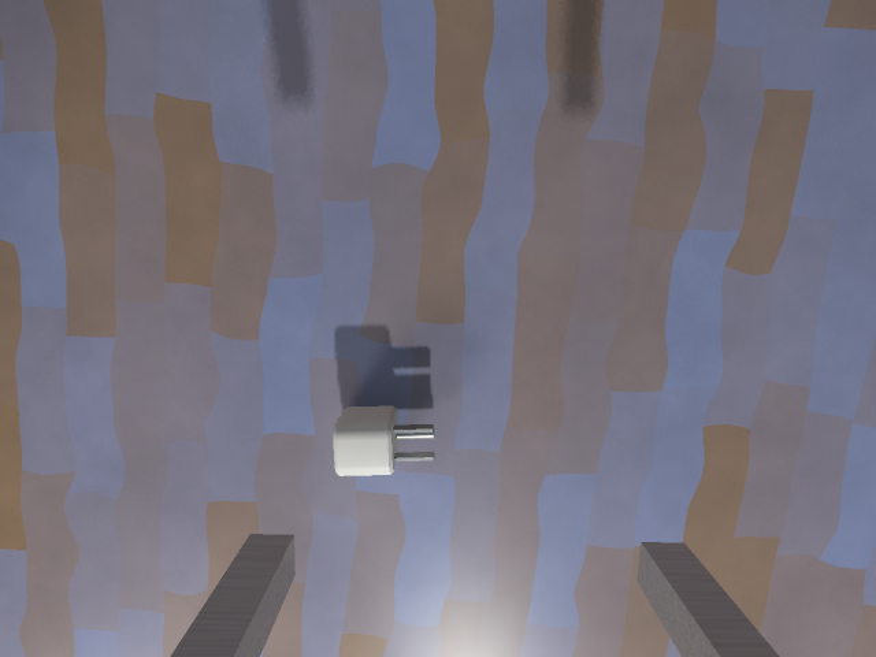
(1) According to the camera on the gripper, do we move up or down to point at the spot at [110, 153]?
Solution: up
(2) Could you work out how far sideways the hand has to go to line up with the plug? Measure in centimetres. Roughly is fine.
Solution: left 3
(3) lateral/vertical alignment correction for the spot at [847, 360]
Measure in centimetres. Roughly is fine.
Solution: right 18 / up 3
(4) Operator question: is the spot at [400, 134] on the right of the gripper? Yes or no?
Solution: no
(5) For the spot at [400, 134], give the up-or-down offset from the gripper's boresight in the wrist image. Measure in centimetres. Roughly is fine.
Solution: up 13
(6) Tell me the along-axis distance from the gripper's tips to the plug. Measure in centimetres. Roughly is fine. Digits only.
Solution: 7
(7) The spot at [110, 153] sits on which side of the fingers, left or right?
Solution: left
